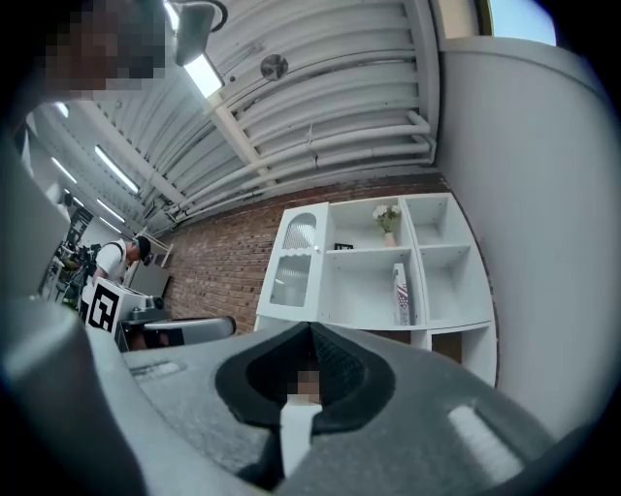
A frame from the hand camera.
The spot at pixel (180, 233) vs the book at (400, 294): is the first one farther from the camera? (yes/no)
Yes.
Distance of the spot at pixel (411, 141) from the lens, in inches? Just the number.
40.5
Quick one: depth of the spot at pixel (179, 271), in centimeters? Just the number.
188.0
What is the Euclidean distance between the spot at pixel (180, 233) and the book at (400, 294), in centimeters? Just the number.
393.7
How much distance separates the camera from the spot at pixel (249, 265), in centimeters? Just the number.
136.5
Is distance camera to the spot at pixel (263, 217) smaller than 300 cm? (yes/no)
Yes.
